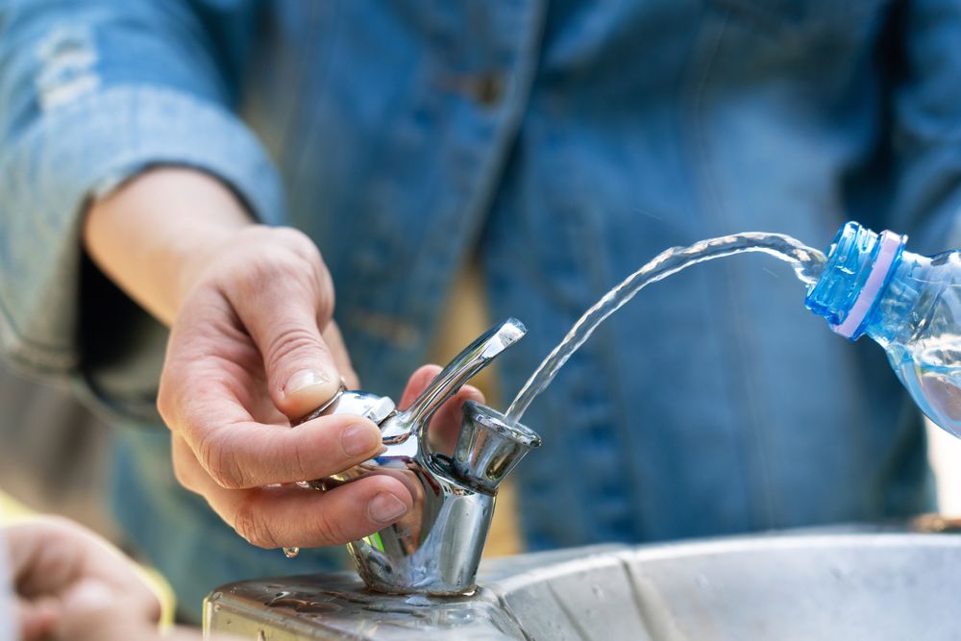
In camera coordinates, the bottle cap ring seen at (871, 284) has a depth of 46.3 centimeters.
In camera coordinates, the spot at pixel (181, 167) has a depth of 61.7 centimeters.
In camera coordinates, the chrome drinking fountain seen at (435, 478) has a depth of 47.0 centimeters.
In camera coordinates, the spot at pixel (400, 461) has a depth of 46.7 centimeters.
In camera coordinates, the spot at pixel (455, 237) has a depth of 70.0 centimeters.
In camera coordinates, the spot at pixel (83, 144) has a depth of 61.8 centimeters.
